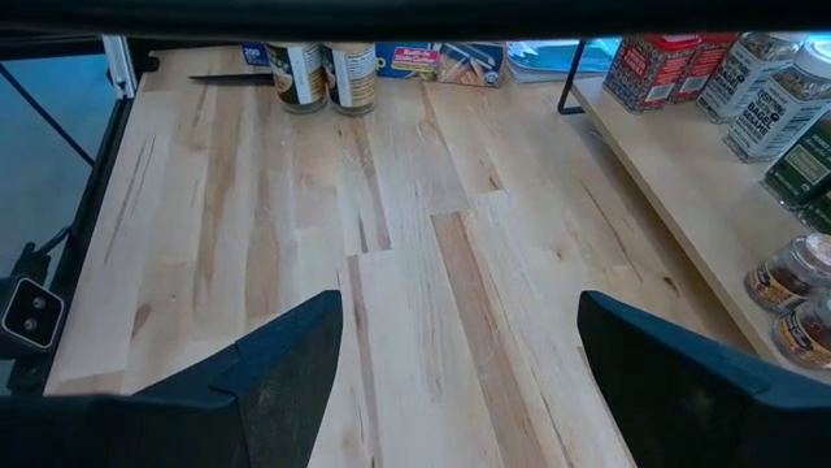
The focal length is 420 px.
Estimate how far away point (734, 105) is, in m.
0.439
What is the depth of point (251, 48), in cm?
55.6
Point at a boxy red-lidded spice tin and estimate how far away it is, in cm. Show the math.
Pixel: (653, 56)
Edge pixels: (618, 49), (676, 81)
Apparent span = sqrt((676 - 618)^2 + (81 - 49)^2) = 66 px
Real span: about 7.0 cm
Depth = focal length * real span / apparent span = 420 * 7.0 / 66 = 44.5 cm
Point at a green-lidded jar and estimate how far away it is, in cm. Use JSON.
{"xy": [797, 176], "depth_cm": 37.4}
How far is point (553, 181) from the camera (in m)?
0.462
